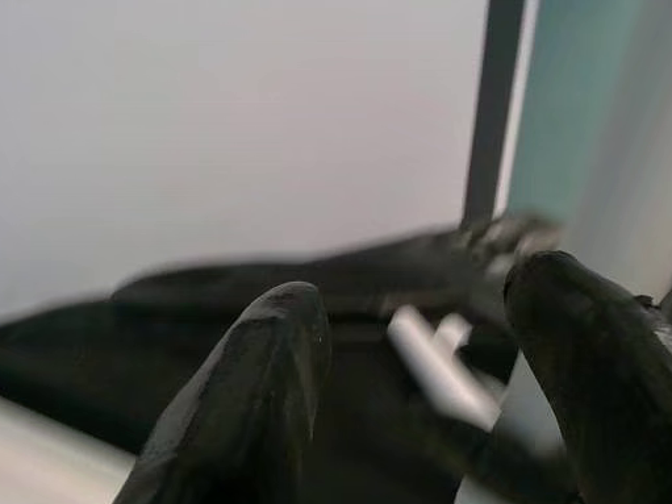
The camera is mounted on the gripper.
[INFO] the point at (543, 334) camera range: 0.087 m
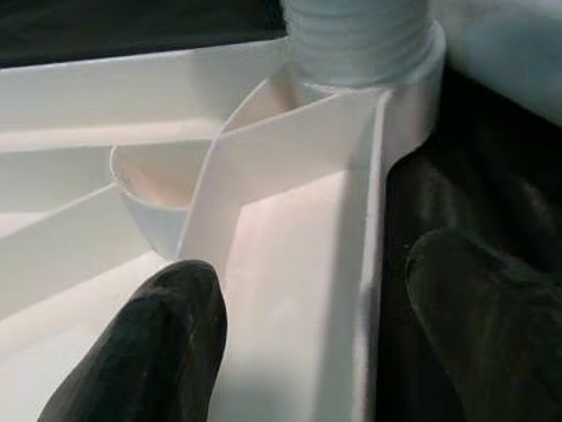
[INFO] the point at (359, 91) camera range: 0.186 m
